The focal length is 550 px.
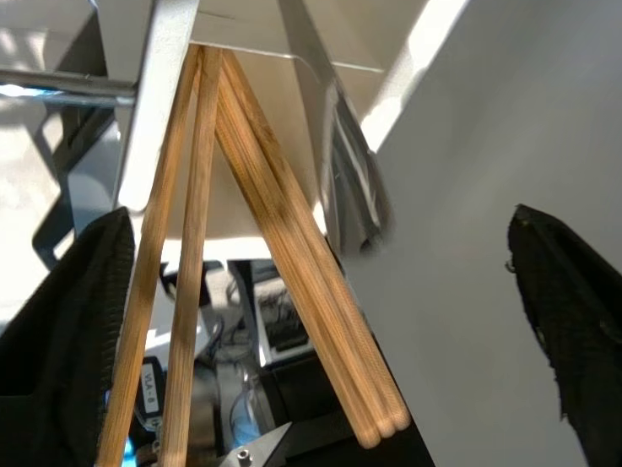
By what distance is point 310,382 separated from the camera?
516 mm

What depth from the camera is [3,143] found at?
30.08 inches

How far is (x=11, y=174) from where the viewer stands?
80.6 centimetres

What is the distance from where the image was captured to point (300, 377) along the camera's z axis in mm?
522

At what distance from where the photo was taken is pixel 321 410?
0.479m

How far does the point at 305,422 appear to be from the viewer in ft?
1.423

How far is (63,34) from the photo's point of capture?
2.066 ft

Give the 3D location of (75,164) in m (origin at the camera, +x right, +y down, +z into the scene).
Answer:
(-0.251, -0.073, 0.570)

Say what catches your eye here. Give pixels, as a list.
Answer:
- grey metal spoon (354, 183)

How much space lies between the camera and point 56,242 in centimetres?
65.4

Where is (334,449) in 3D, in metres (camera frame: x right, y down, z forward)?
(0.017, 0.163, 0.407)
